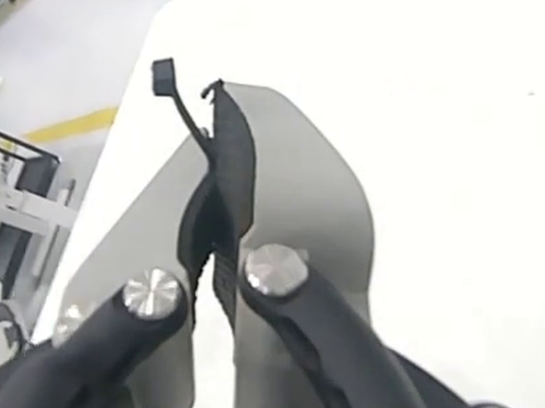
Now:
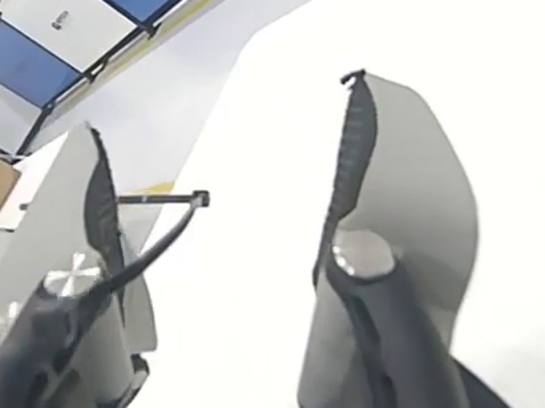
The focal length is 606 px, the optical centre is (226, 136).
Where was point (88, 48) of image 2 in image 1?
out of view
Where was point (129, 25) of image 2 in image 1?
out of view
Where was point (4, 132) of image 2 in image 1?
out of view
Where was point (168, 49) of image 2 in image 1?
out of view
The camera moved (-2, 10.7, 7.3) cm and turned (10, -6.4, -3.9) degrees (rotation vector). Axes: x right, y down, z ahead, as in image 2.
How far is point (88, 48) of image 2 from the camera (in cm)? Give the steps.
In image 1: out of view, so can't triangulate
Depth ≈ 460.5 cm
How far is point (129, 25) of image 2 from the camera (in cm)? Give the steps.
In image 1: out of view, so can't triangulate
Depth ≈ 418.1 cm
